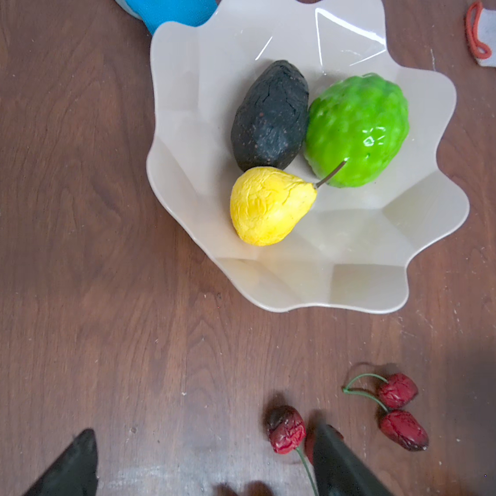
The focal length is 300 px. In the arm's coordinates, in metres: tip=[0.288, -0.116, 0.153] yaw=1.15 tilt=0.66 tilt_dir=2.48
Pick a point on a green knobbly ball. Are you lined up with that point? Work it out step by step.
Green knobbly ball: at (358, 124)
Going straight down, the gripper lands at: (169, 374)
Offset right in the picture ≈ 0.125 m
Offset up in the picture ≈ 0.167 m
Picture right, in the arm's axes = (cos(yaw), sin(yaw)) = (cos(1.15), sin(1.15)) = (0.408, 0.913)
Picture up, in the arm's axes = (-sin(yaw), cos(yaw)) = (-0.913, 0.408)
Move = offset right × picture right + offset up × picture up = 0.125 × (0.408, 0.913) + 0.167 × (-0.913, 0.408) = (-0.101, 0.182) m
New position = tip + move = (0.288, -0.116) + (-0.101, 0.182) = (0.187, 0.066) m
Length of the move = √((-0.101)² + 0.182²) = 0.208 m
Lined up (within 0.02 m)? 0.208 ≥ 0.02, so no
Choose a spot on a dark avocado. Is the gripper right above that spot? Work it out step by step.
Dark avocado: at (271, 117)
Going straight down, the gripper lands at: (169, 374)
Offset right in the picture ≈ 0.065 m
Offset up in the picture ≈ 0.174 m
Picture right, in the arm's axes = (cos(yaw), sin(yaw)) = (cos(1.15), sin(1.15)) = (0.408, 0.913)
Picture up, in the arm's axes = (-sin(yaw), cos(yaw)) = (-0.913, 0.408)
Move = offset right × picture right + offset up × picture up = 0.065 × (0.408, 0.913) + 0.174 × (-0.913, 0.408) = (-0.132, 0.130) m
New position = tip + move = (0.288, -0.116) + (-0.132, 0.130) = (0.156, 0.014) m
Length of the move = √((-0.132)² + 0.130²) = 0.185 m
Lined up (within 0.02 m)? 0.185 ≥ 0.02, so no
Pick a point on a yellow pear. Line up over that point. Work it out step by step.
Yellow pear: at (273, 198)
Going straight down, the gripper lands at: (169, 374)
Offset right in the picture ≈ 0.063 m
Offset up in the picture ≈ 0.115 m
Picture right, in the arm's axes = (cos(yaw), sin(yaw)) = (cos(1.15), sin(1.15)) = (0.408, 0.913)
Picture up, in the arm's axes = (-sin(yaw), cos(yaw)) = (-0.913, 0.408)
Move = offset right × picture right + offset up × picture up = 0.063 × (0.408, 0.913) + 0.115 × (-0.913, 0.408) = (-0.079, 0.104) m
New position = tip + move = (0.288, -0.116) + (-0.079, 0.104) = (0.209, -0.012) m
Length of the move = √((-0.079)² + 0.104²) = 0.131 m
Lined up before moving (within 0.02 m)? 0.131 ≥ 0.02, so no
